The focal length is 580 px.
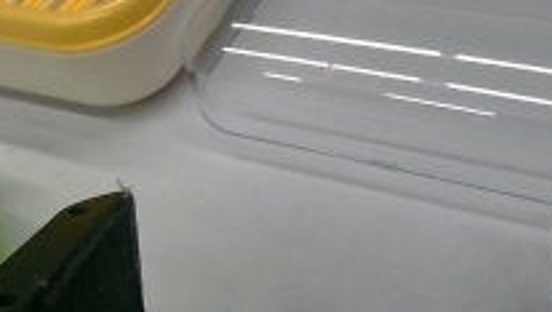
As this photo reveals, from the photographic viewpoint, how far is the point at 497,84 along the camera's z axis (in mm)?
163

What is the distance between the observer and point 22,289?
0.216ft

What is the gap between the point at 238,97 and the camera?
17.8cm

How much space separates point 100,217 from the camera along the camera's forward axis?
8.4 centimetres

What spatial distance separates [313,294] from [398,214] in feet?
0.097

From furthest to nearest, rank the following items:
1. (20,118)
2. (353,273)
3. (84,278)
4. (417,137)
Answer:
(20,118)
(417,137)
(353,273)
(84,278)

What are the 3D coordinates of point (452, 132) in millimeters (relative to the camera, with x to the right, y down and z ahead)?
(47, -6, 154)

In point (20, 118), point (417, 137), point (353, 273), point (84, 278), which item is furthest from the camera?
point (20, 118)

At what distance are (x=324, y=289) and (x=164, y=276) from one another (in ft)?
0.130

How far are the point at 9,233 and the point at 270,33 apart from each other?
101 millimetres

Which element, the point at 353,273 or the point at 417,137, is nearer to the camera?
the point at 353,273

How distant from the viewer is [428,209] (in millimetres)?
140

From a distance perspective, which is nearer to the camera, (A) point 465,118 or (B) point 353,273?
(B) point 353,273

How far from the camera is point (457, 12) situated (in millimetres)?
187

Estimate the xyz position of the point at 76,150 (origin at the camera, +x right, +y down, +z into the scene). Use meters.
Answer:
(-0.059, -0.001, 0.176)

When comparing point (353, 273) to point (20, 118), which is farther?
point (20, 118)

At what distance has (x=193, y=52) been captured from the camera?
0.178m

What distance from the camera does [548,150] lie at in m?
0.145

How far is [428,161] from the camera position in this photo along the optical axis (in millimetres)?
149

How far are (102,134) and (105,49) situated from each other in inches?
1.21

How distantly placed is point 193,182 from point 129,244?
7.0cm

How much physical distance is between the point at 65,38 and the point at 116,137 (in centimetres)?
3.3

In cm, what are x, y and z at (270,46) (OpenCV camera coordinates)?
(-0.2, -3.5, 19.1)
